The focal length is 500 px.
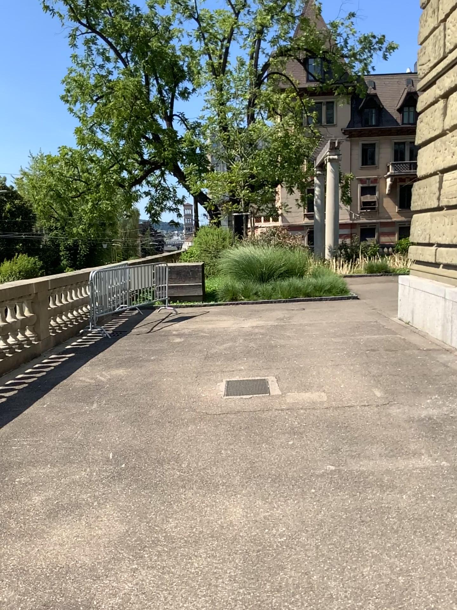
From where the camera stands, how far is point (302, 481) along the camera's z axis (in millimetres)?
3115

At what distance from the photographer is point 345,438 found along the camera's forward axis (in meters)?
3.71

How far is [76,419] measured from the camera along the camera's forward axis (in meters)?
4.47

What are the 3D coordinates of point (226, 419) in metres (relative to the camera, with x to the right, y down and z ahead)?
(-0.01, 1.03, 4.30)

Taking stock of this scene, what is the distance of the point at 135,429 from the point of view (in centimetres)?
423

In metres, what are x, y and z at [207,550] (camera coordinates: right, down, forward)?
(-0.10, 1.24, 2.48)

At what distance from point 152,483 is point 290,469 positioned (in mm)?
893

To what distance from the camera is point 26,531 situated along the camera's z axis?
2.74 meters

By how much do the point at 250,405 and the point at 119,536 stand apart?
216 centimetres

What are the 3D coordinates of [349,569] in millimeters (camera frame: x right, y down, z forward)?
(549, 1216, 2264)

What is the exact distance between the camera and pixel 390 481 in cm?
304

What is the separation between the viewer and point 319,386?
195 inches

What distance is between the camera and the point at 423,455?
3.33 meters

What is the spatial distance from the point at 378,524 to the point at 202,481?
1.12 metres

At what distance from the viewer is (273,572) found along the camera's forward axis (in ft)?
7.46
